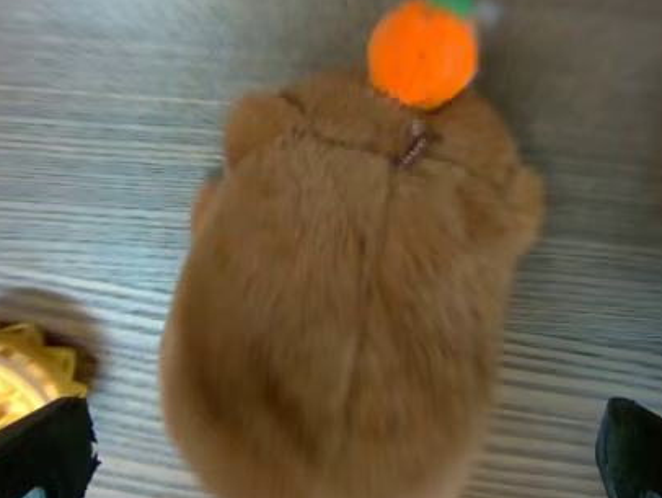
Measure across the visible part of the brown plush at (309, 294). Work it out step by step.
Real span ≈ 6.6 cm
Endpoints: (186, 262), (500, 345)
Apparent span = √((500 - 186)² + (345 - 262)²) = 325 px
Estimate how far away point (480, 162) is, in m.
0.10
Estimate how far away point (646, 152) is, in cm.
15.4
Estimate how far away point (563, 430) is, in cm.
19.7
